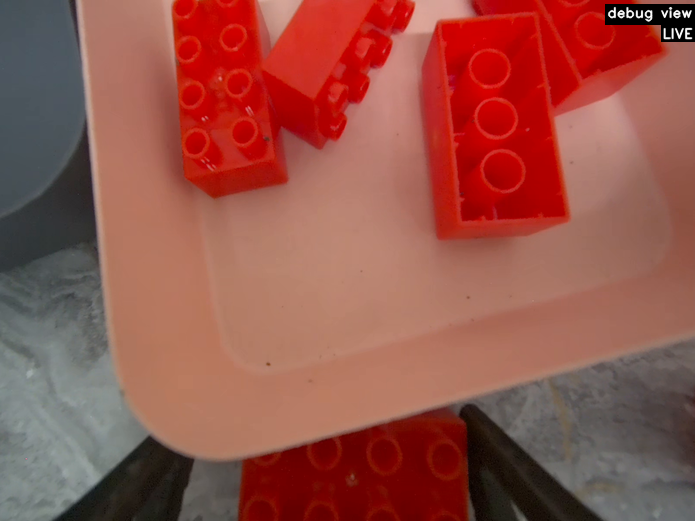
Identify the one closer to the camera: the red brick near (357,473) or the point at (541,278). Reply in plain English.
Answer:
The red brick near (357,473) is the nearer one.
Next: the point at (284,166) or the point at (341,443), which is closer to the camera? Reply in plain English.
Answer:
It's the point at (341,443).
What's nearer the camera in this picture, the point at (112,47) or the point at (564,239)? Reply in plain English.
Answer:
The point at (112,47) is closest.
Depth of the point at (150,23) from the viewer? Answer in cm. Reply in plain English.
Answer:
Depth: 10.6 cm.
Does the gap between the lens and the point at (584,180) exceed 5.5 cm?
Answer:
yes
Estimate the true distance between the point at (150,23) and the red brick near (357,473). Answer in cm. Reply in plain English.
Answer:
16.6 cm
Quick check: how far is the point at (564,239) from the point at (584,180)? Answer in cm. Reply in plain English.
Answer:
About 2.3 cm.
